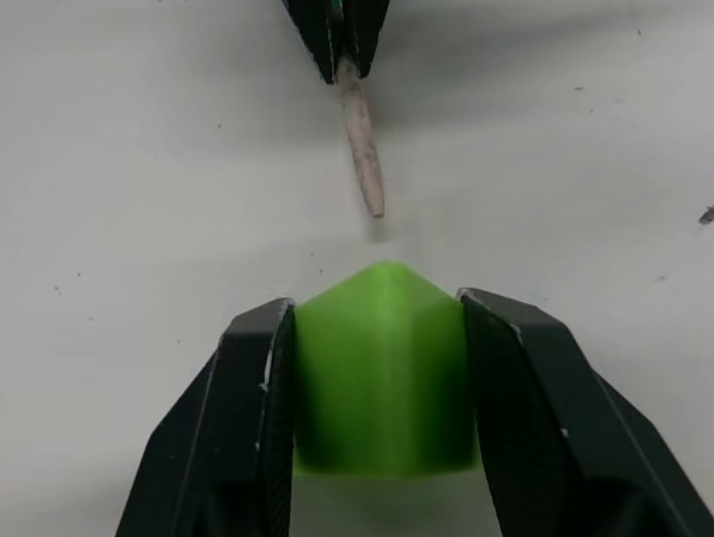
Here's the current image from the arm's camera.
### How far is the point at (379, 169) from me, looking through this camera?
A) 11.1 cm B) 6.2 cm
A

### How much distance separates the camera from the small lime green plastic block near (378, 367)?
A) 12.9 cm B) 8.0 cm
B

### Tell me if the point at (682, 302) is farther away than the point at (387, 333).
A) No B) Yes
B

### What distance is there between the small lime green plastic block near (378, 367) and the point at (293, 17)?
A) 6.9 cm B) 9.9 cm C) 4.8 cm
A

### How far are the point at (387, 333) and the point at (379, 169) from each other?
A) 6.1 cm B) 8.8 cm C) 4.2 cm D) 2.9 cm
C

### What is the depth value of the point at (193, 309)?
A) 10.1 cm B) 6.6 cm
A

